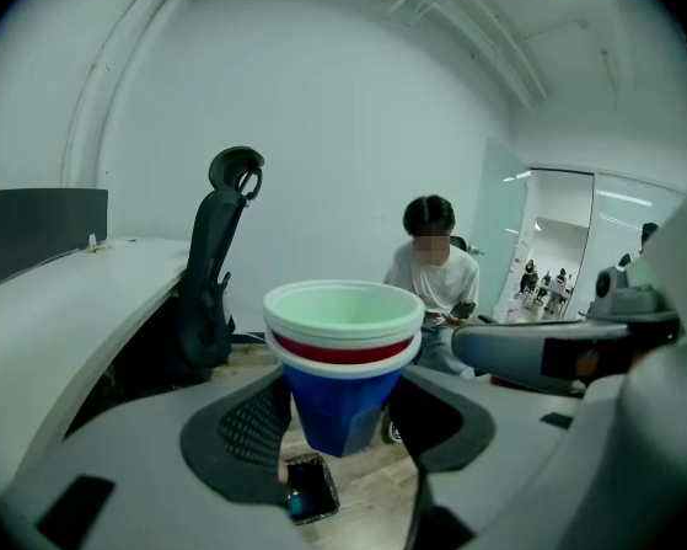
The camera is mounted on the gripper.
Query: What's the distance to the spot at pixel [441, 336] from the camera position?
Result: 68.3cm
Query: is the spot at pixel [318, 229] more distant from the lens than the spot at pixel [352, 416]
(Y/N)
Result: Y
Query: In this picture, how far from the camera is the stacked paper cups located at [344, 368]?
Result: 5.4cm
Query: need distance the spot at pixel [385, 149] to the stacked paper cups located at [344, 368]
Result: 151.5cm
Query: Guess how far the spot at pixel [385, 149] is from the lens.
Result: 119.7cm
Query: Tell me if the spot at pixel [353, 247] is nearer to the camera than 60cm. (Y/N)
Result: N
Query: camera to the spot at pixel [349, 165] distance pls
Result: 114.7cm
